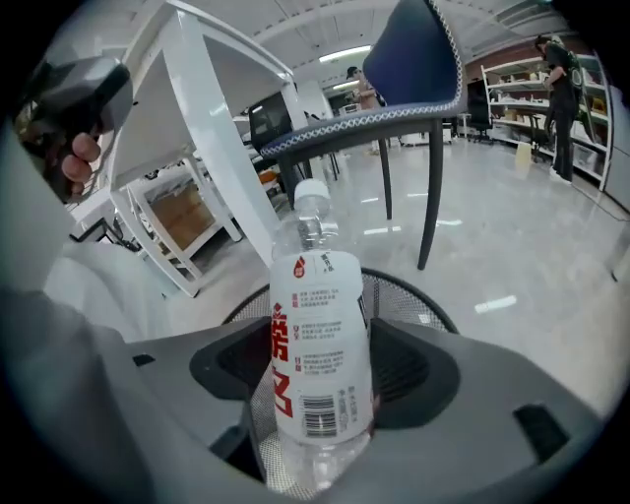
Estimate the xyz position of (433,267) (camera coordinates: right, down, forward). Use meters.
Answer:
(0.360, 0.063, 0.400)

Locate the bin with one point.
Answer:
[404, 294]

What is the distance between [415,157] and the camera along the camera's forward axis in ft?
5.366

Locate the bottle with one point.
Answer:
(320, 364)

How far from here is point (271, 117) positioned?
916 mm

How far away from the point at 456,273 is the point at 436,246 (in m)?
0.128

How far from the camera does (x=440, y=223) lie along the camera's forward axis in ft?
1.728

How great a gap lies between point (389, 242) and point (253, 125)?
136.0 centimetres

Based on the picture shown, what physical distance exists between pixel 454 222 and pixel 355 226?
446 mm

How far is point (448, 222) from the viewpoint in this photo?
1.685 ft

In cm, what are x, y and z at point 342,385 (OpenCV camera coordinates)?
(1.4, 8.9, 7.5)

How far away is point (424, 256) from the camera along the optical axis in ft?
1.225

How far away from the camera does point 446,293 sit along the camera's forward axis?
324 millimetres

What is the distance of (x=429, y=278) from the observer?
380 millimetres

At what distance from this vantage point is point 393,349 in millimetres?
60
